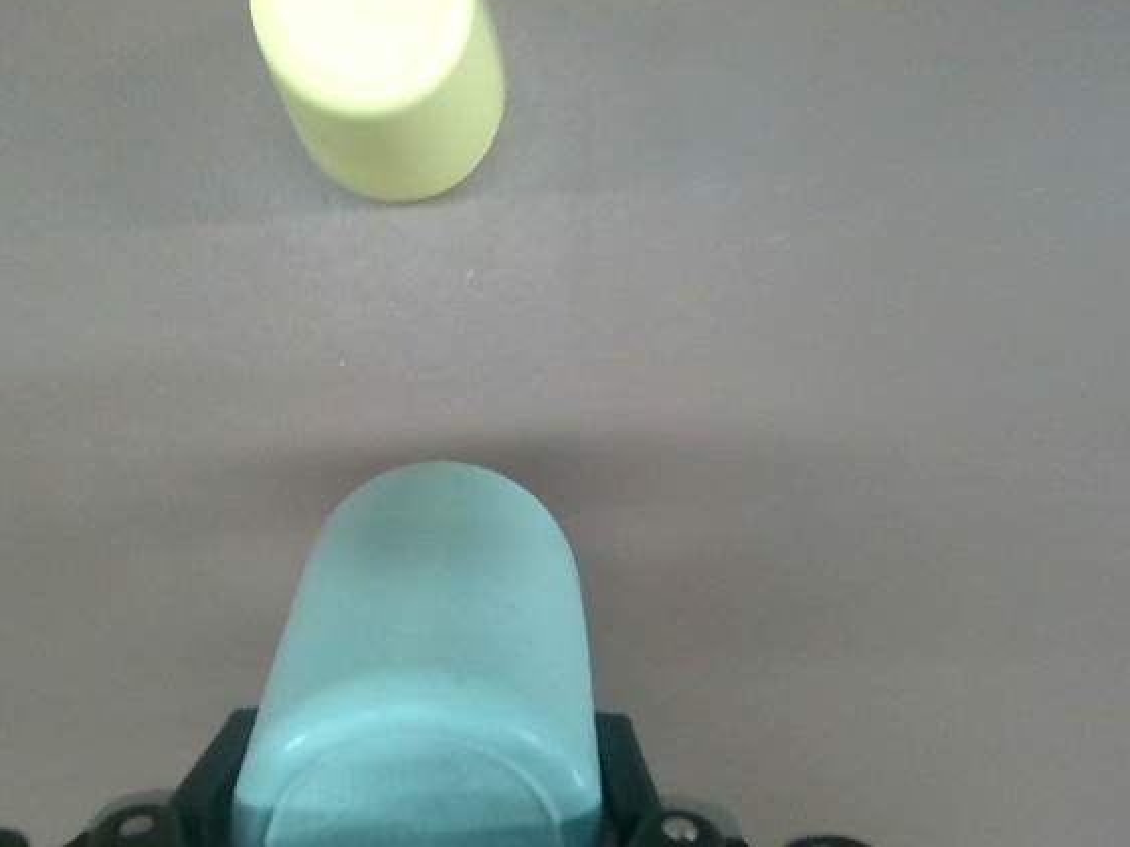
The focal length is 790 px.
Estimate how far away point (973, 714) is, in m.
0.312
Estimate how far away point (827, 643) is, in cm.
30.8
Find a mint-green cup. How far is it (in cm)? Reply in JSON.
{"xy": [417, 807], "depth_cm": 10.9}
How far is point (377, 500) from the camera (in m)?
0.177
